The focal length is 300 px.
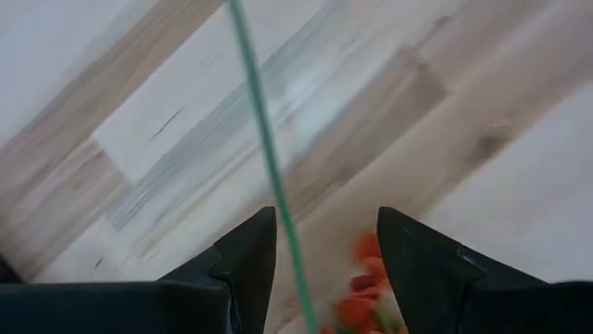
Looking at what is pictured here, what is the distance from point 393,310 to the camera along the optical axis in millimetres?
184

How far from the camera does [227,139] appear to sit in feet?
0.62

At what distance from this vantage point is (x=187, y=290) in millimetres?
42

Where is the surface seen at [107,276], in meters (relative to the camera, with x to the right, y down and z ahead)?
(-0.128, 0.071, 0.198)

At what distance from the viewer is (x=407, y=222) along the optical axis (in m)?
0.09

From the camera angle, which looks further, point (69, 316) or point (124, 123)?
point (124, 123)

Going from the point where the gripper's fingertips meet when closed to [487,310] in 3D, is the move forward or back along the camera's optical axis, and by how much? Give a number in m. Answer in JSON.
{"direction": "back", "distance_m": 0.057}

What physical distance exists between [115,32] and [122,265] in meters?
0.15

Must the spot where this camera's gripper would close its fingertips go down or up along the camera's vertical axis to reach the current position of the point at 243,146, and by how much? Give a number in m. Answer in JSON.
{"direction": "up", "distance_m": 0.034}

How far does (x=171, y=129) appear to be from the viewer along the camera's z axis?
0.629 feet

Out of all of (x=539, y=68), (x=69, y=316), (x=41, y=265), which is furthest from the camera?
(x=41, y=265)

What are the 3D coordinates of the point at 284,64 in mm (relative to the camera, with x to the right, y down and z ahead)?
(-9, -65, 186)

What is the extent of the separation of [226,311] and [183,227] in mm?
151

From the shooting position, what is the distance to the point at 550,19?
174 millimetres

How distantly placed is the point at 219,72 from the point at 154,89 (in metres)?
0.04

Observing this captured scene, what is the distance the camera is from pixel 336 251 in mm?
188

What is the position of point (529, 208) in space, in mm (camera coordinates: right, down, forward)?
(139, 23, 179)

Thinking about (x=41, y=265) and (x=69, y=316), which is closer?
(x=69, y=316)

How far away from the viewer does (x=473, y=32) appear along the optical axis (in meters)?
0.18

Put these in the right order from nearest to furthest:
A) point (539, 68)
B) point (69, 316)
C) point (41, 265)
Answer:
1. point (69, 316)
2. point (539, 68)
3. point (41, 265)

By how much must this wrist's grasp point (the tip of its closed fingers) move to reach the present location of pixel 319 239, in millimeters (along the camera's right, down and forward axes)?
(2, 25, 79)

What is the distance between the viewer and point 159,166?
19.3 cm

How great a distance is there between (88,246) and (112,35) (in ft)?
0.46

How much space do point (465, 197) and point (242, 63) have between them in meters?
0.16

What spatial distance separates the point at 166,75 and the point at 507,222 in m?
0.23

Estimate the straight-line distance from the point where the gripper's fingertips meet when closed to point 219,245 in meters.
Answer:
0.05
